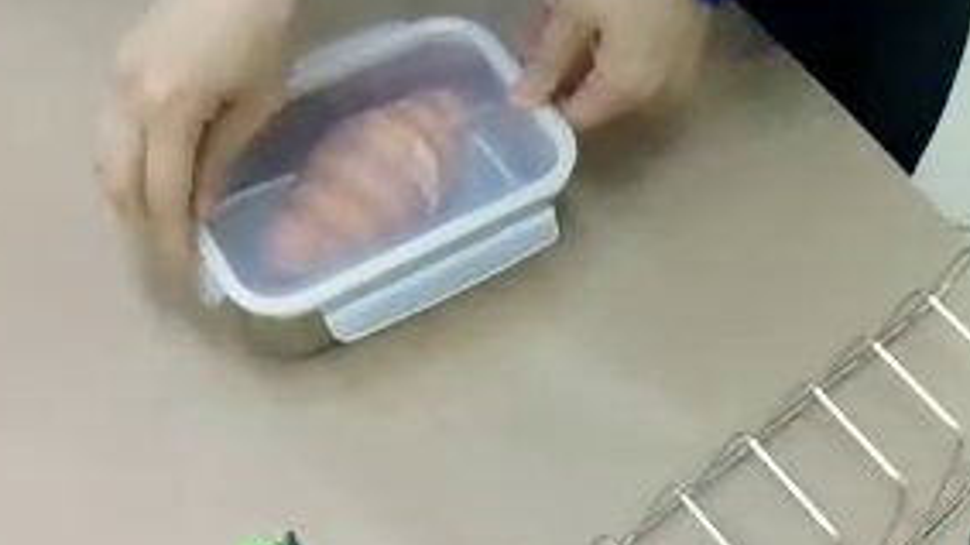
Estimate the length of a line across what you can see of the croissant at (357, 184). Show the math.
True size ≈ 10.9 cm
Endpoints: (275, 222), (463, 137)
Size in pixels = √((463 − 275)² + (222 − 137)²) = 206 px
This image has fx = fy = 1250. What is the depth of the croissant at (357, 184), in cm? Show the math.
Distance = focal length × true size / size in pixels = 1250 × 10.9 / 206 = 66.1 cm
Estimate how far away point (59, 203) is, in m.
0.650
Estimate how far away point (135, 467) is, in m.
0.562
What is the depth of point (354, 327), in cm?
59.4
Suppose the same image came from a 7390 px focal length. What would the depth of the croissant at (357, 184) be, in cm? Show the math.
Distance = focal length × true size / size in pixels = 7390 × 10.9 / 206 = 391.0 cm
